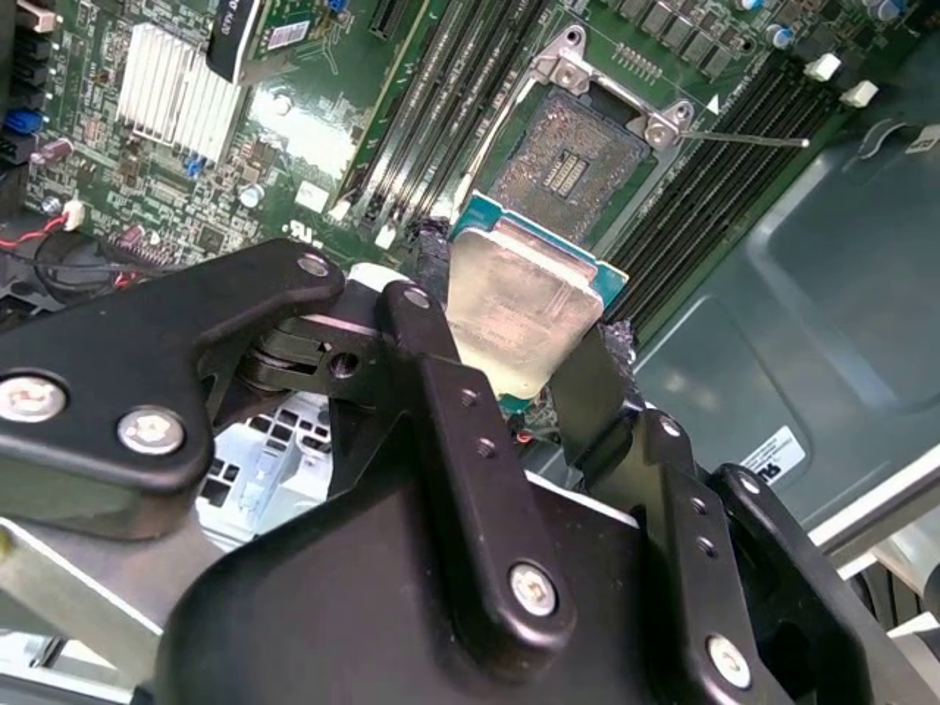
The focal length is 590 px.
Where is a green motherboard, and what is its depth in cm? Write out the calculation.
Location: (387, 140)
Edge pixels: (58, 162), (807, 162)
Size in pixels = 807 − 58 = 749 px
Real size ≈ 33.7 cm
Depth = focal length × real size ÷ size in pixels = 590 × 33.7 ÷ 749 = 26.5 cm
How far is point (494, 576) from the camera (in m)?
0.060
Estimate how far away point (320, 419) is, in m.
0.360
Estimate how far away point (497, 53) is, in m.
0.232
